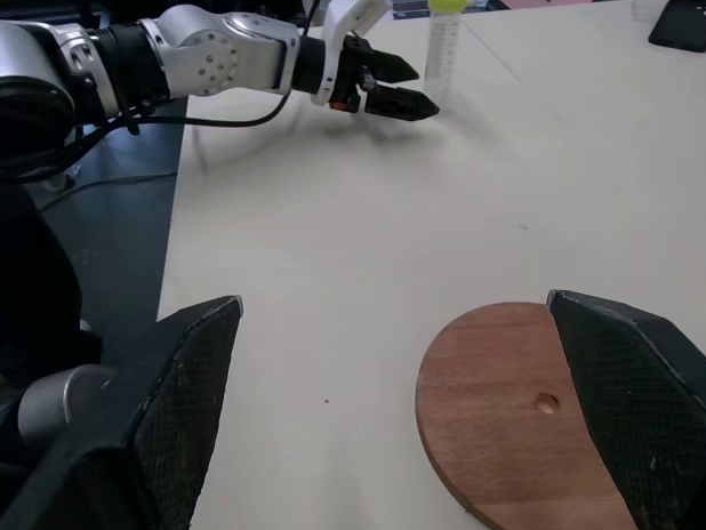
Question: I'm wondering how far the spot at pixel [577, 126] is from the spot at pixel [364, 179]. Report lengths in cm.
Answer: approximately 23.8 cm

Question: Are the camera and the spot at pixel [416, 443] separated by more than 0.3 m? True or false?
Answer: false

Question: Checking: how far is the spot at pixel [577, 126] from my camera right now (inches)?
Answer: approximately 18.2 in

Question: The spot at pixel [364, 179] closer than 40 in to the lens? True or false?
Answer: true

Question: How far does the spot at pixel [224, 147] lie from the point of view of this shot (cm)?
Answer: approximately 43.7 cm

